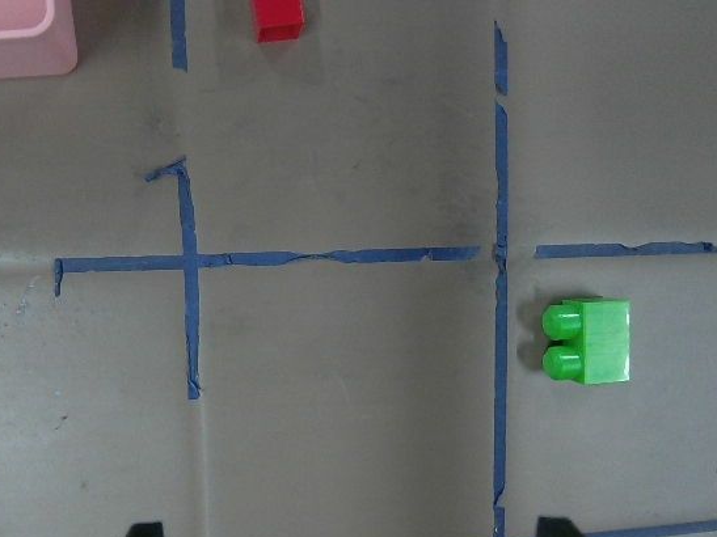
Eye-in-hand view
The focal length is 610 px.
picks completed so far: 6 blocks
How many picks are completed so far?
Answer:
6 blocks
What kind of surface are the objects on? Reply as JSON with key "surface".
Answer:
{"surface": "flat grey surface marked with strips of tape"}
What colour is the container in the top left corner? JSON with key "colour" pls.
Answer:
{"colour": "pink"}
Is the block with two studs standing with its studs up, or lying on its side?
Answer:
It's lying on its side with the studs pointing left.
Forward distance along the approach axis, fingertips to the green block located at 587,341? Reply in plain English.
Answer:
The gripper's remaining advance to be level with the green block located at 587,341 is 297 millimetres.
